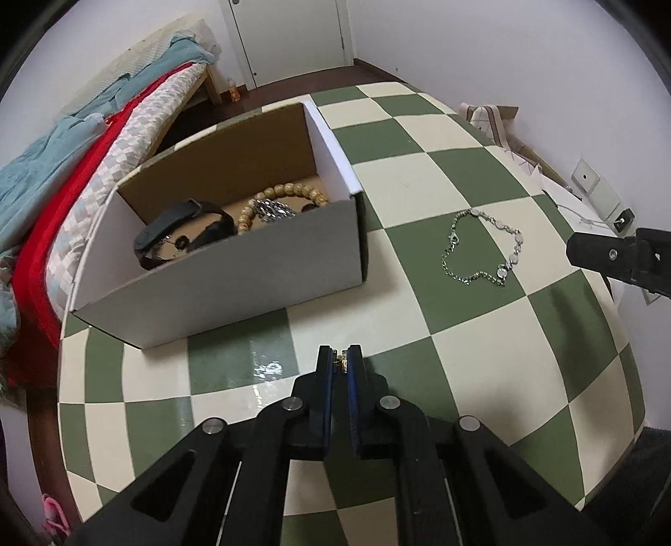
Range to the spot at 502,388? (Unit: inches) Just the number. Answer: 4.3
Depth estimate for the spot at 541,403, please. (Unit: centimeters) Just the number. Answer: 10.0
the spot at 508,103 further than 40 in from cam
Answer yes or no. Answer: No
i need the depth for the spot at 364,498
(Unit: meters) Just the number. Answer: 0.093
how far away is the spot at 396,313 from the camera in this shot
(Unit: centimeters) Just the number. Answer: 13.8
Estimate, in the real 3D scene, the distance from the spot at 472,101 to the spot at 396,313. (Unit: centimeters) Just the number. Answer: 107.4
